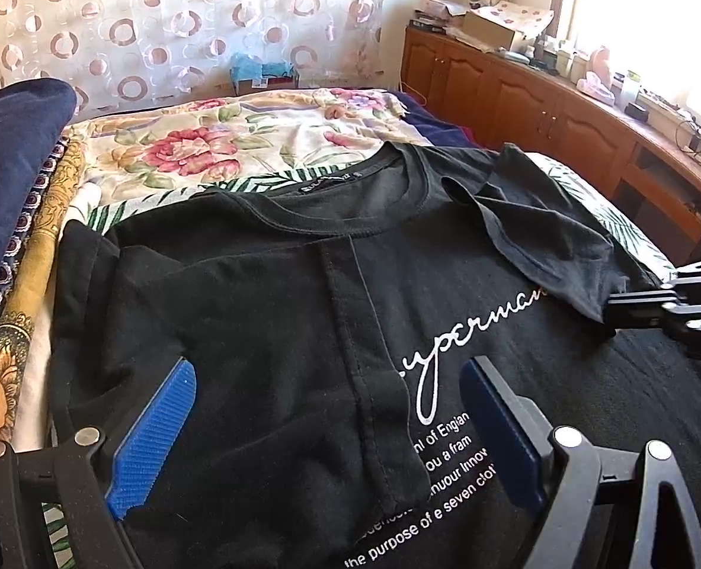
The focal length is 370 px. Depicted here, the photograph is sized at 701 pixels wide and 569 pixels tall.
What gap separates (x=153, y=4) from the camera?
1.100 meters

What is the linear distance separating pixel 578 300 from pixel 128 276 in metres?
0.295

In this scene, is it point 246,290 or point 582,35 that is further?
point 582,35

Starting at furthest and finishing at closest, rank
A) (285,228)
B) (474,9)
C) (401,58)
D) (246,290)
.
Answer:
(401,58) > (474,9) > (285,228) > (246,290)

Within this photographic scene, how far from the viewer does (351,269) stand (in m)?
0.223

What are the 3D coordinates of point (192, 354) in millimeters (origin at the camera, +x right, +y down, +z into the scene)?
(-78, 36, 170)

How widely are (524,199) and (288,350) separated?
267 millimetres

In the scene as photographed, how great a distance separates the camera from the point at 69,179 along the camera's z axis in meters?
0.197

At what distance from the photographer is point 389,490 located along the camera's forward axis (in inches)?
5.09

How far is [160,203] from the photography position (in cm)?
25.3

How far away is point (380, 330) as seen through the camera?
195mm

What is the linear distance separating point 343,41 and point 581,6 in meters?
1.282

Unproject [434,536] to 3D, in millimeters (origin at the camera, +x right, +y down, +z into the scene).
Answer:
(37, 105, 124)

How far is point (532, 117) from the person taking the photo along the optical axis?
1233 mm

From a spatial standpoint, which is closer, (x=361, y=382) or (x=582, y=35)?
(x=361, y=382)

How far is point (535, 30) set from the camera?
4.061 feet

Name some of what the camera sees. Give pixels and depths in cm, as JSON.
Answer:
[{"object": "black T-shirt", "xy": [276, 318], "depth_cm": 19.2}, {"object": "floral quilt", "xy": [229, 135], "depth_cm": 84.9}]

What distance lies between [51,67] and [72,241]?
1.797 meters
